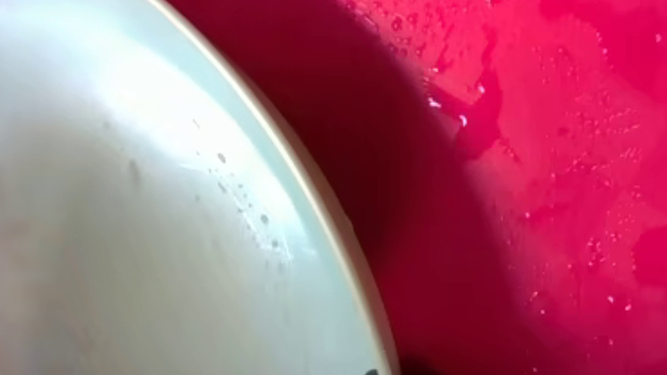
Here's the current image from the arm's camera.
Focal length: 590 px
The distance between the lens and the spot at pixel (399, 289) is 10 cm.
The estimated depth of the spot at pixel (154, 294) from the camera is 12 cm.
The depth at the spot at pixel (143, 253) is 11 cm.
The camera sees the spot at pixel (401, 27) at a depth of 9 cm.
